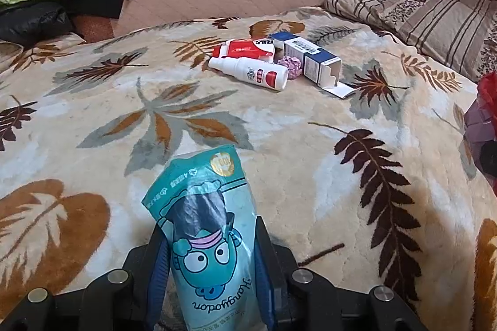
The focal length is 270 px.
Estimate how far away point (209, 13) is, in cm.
57.7
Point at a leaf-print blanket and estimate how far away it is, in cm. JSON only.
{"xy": [16, 175], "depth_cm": 19.5}
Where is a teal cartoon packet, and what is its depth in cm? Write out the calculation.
Pixel: (201, 202)
Edges: (170, 262), (254, 234)
Size in the image = sqrt((254 - 170)^2 + (262 - 234)^2) = 89 px
Real size ≈ 3.3 cm
Distance = focal length * real size / size in the image = 270 * 3.3 / 89 = 10.0 cm
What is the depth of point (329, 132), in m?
0.233
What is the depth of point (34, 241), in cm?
14.4
